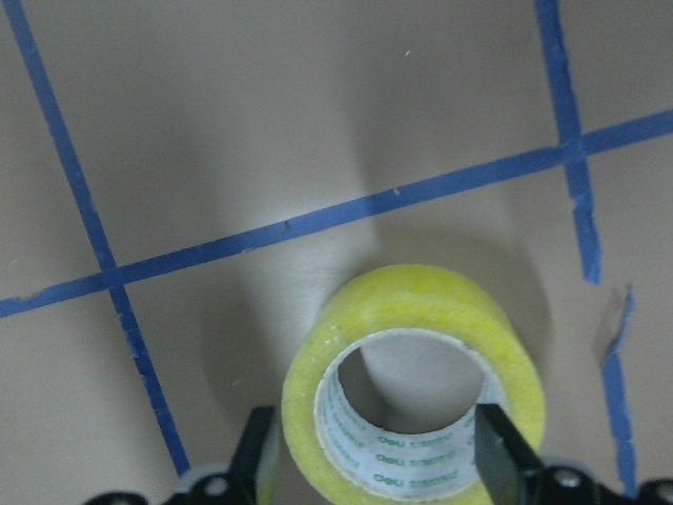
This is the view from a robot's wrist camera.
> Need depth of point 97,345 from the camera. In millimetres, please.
Approximately 276 millimetres.
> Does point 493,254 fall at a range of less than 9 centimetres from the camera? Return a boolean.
false
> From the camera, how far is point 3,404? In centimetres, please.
It's about 29.5 centimetres away.
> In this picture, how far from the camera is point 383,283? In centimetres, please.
Maybe 20.8 centimetres.
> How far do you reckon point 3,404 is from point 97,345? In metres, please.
It comes to 0.081 metres.
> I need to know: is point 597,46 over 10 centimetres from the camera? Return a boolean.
true
